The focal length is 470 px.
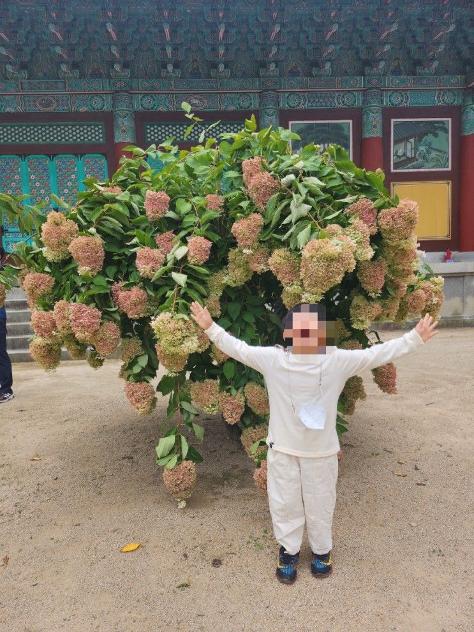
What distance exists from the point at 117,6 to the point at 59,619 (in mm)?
10277

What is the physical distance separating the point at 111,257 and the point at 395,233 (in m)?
1.68

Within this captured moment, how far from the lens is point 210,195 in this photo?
2.83m

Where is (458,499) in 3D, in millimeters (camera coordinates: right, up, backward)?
(1418, -1177, -2996)

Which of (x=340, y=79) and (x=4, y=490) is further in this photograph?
(x=340, y=79)

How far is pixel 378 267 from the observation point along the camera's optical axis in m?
2.66

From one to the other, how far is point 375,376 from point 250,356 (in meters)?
1.56

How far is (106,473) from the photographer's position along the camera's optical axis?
352cm

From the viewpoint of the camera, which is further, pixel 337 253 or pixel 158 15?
pixel 158 15

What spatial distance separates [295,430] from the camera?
2168mm

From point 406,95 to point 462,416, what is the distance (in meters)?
8.55

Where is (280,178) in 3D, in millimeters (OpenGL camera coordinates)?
(245, 774, -2641)

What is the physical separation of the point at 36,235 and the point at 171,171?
3.41ft

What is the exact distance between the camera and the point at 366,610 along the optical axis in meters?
2.03

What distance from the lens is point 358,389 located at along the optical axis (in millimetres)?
3396

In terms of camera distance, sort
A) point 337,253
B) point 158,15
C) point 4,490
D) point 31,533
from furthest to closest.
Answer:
point 158,15, point 4,490, point 31,533, point 337,253

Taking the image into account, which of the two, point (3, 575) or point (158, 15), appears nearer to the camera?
point (3, 575)

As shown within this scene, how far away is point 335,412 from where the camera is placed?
2.24 meters

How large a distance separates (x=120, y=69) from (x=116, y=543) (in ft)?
31.9

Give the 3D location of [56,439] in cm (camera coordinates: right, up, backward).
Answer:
(-164, -113, -426)

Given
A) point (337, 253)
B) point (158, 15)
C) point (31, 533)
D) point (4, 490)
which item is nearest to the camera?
point (337, 253)

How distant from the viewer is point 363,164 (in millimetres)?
10453

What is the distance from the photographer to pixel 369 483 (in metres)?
3.23
